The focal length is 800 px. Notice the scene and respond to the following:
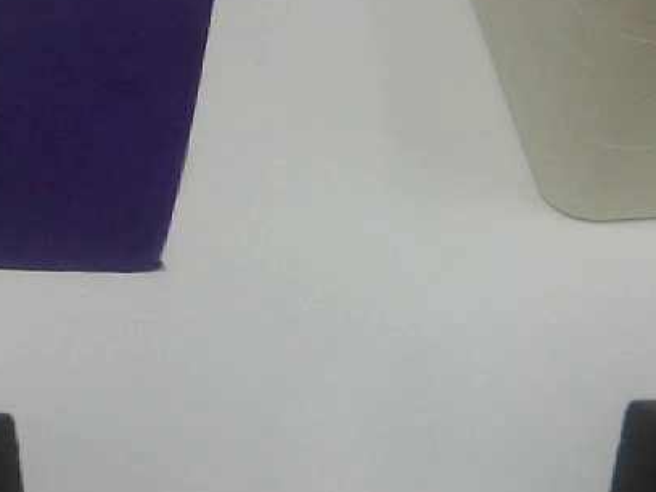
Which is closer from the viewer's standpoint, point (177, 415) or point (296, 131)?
point (177, 415)

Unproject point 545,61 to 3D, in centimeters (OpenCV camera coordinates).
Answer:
(11.2, -9.5, 42.0)

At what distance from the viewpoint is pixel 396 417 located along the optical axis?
36.8cm

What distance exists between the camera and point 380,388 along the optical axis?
14.88 inches

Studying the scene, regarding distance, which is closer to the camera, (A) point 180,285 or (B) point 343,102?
(A) point 180,285

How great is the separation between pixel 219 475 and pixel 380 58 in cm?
30.5

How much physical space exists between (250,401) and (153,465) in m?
0.052

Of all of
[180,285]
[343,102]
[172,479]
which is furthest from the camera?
[343,102]

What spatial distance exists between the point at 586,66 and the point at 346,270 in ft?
0.501

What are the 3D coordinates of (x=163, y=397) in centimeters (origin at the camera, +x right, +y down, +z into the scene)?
(-7.7, 7.1, 37.5)

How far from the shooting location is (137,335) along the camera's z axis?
40.1 cm

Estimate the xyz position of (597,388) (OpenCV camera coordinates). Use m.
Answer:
(0.125, 0.066, 0.379)

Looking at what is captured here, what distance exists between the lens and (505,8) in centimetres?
48.6

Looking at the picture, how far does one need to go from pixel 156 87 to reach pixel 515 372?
290 mm

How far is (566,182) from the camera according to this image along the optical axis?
17.11 inches

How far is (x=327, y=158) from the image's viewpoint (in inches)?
18.81

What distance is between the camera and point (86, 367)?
39.0 cm

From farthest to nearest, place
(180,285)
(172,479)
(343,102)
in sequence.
1. (343,102)
2. (180,285)
3. (172,479)

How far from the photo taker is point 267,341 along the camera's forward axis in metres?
0.395

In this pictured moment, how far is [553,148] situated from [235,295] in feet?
0.608

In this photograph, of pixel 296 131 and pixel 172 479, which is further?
pixel 296 131

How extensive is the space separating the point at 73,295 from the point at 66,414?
0.226 feet

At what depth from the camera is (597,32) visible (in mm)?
360
